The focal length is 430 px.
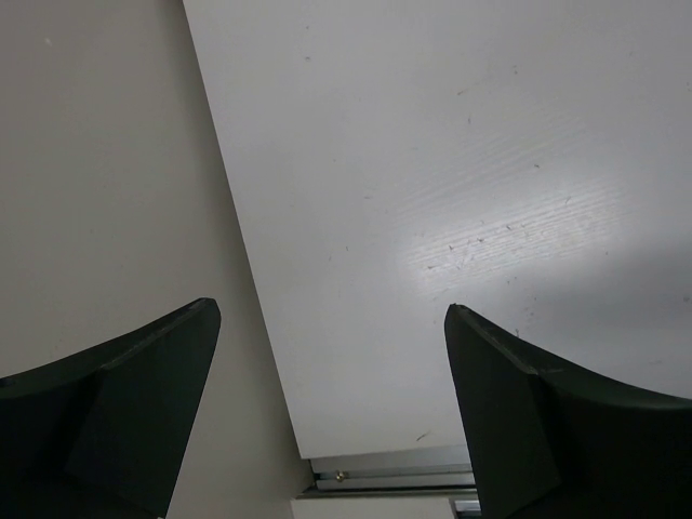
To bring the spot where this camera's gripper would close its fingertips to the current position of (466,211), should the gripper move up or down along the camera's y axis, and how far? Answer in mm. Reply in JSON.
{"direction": "up", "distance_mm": 62}

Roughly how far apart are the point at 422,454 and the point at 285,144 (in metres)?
0.35

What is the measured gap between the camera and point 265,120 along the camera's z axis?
0.48m

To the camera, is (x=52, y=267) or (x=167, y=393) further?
(x=52, y=267)

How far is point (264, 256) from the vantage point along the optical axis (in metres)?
0.49

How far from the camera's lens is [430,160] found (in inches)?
15.08

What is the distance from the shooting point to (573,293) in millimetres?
327

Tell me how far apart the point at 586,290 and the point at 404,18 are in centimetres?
28.8

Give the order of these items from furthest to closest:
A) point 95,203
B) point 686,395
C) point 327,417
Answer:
point 327,417, point 95,203, point 686,395

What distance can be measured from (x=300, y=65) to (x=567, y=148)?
28.5 centimetres

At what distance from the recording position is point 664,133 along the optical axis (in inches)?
11.53

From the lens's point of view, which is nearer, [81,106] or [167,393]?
[167,393]

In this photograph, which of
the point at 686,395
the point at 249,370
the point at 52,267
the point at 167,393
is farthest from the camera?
the point at 249,370

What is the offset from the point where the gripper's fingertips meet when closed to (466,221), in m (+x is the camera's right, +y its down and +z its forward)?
(0.111, -0.053, 0.219)

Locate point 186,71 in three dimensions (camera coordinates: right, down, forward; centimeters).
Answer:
(-20.9, -25.1, 55.2)

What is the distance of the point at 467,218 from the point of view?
36.8 centimetres

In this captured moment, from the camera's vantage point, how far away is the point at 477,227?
364 mm

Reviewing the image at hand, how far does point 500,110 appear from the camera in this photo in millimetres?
350

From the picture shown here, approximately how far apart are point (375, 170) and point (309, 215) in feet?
0.29

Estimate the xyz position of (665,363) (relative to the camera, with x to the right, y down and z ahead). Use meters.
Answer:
(0.227, 0.071, 0.298)

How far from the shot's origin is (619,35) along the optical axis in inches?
12.00

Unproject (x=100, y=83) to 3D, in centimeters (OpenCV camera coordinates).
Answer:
(-25.9, -18.9, 44.3)

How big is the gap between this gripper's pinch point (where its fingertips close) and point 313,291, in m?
0.31

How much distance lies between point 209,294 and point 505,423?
42.9cm

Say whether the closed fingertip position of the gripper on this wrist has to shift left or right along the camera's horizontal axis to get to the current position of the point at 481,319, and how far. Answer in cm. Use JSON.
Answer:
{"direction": "right", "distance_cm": 4.5}

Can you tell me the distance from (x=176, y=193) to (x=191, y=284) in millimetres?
108

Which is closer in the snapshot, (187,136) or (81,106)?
(81,106)
